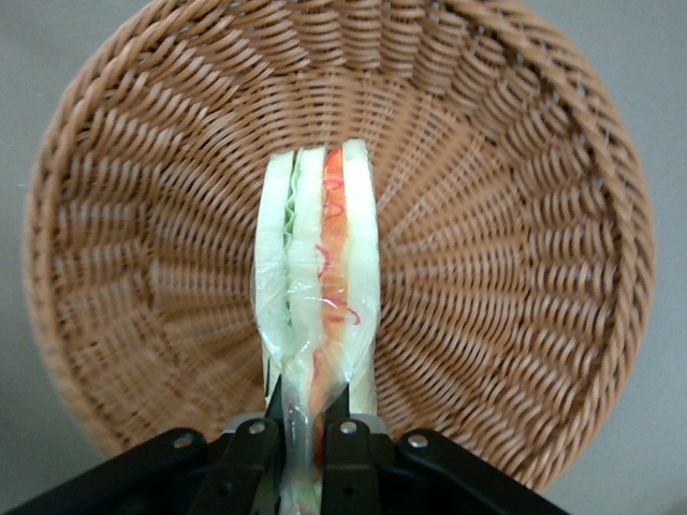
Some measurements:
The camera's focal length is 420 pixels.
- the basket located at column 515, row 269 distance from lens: 23.1 cm
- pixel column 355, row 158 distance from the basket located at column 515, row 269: 11.3 cm
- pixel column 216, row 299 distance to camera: 24.0 cm
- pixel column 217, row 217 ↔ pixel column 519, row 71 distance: 16.6 cm
